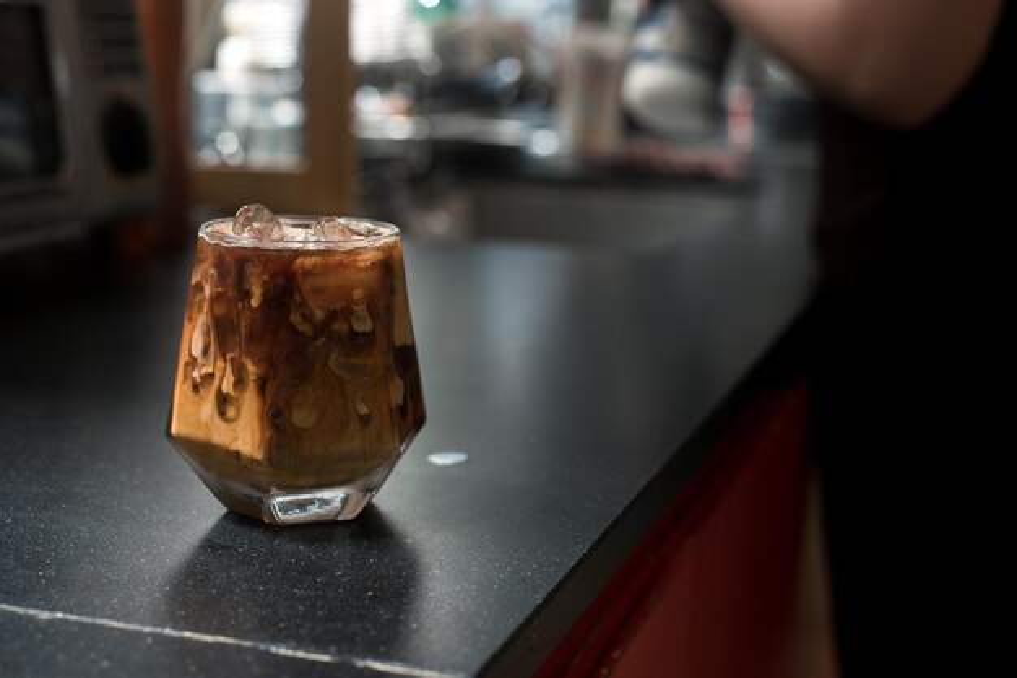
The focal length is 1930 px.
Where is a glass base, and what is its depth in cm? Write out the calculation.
Location: (298, 503)
Edge pixels: (216, 498), (369, 501)
Size in the image = √((369 - 216)² + (501 - 498)²) = 153 px
Real size ≈ 5.3 cm
Distance = focal length × real size / size in the image = 1930 × 5.3 / 153 = 66.9 cm
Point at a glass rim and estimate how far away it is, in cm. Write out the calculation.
Location: (304, 225)
Edge pixels: (199, 234), (400, 234)
Size in the image = 400 - 199 = 201 px
Real size ≈ 6.9 cm
Distance = focal length × real size / size in the image = 1930 × 6.9 / 201 = 66.3 cm
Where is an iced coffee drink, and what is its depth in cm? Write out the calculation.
Location: (294, 365)
Edge pixels: (291, 521), (301, 218)
Size in the image = √((301 - 291)² + (521 - 218)²) = 303 px
Real size ≈ 10.2 cm
Distance = focal length × real size / size in the image = 1930 × 10.2 / 303 = 65.0 cm
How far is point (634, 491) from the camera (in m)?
0.716
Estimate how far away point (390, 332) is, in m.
0.667
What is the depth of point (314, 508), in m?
0.666
